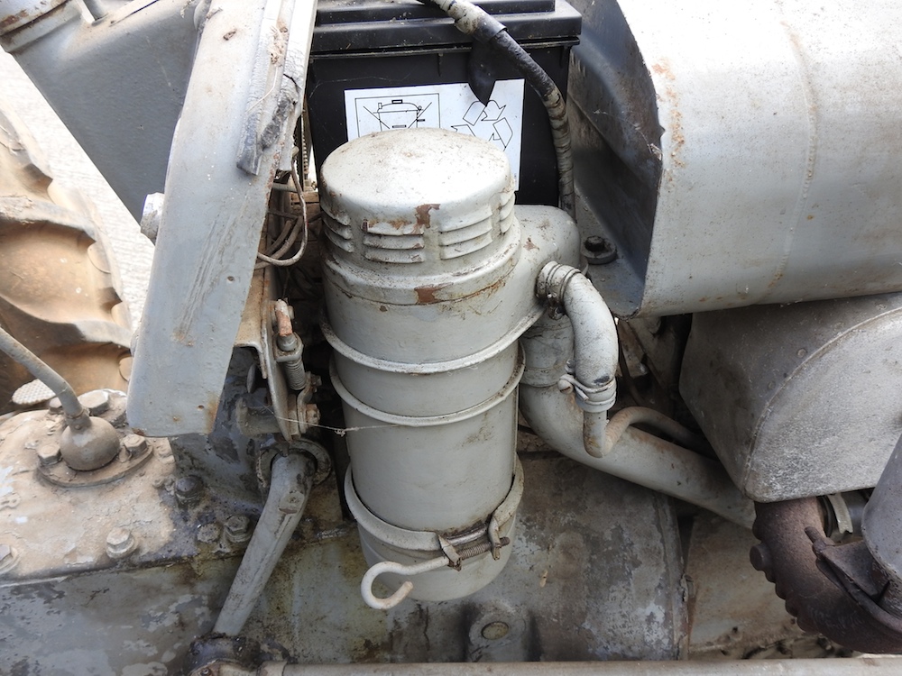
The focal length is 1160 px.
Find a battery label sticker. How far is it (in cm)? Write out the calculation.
Pixel: (442, 114)
Opposite edges: (345, 105), (521, 119)
Span in the image = sqrt((521 - 345)**2 + (119 - 105)**2) = 177 px
Actual span ~ 13.7 cm
Depth = focal length * actual span / span in the image = 1160 * 13.7 / 177 = 89.8 cm
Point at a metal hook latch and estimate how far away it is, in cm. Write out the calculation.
Pixel: (398, 571)
Opposite edges: (361, 595), (446, 557)
Span in the image = sqrt((446 - 361)**2 + (595 - 557)**2) = 93 px
Actual span ~ 7.7 cm
Depth = focal length * actual span / span in the image = 1160 * 7.7 / 93 = 96.0 cm
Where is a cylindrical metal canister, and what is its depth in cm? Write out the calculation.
Pixel: (425, 342)
Opposite edges: (414, 132), (439, 598)
Span in the image = sqrt((439 - 414)**2 + (598 - 132)**2) = 467 px
Actual span ~ 33.9 cm
Depth = focal length * actual span / span in the image = 1160 * 33.9 / 467 = 84.2 cm
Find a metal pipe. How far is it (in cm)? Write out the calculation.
Pixel: (637, 457)
Opposite edges: (520, 403), (752, 511)
Span in the image = sqrt((752 - 520)**2 + (511 - 403)**2) = 256 px
Actual span ~ 23.7 cm
Depth = focal length * actual span / span in the image = 1160 * 23.7 / 256 = 107.4 cm
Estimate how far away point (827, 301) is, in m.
0.947
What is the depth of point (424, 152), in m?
0.815
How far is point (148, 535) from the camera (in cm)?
109.1
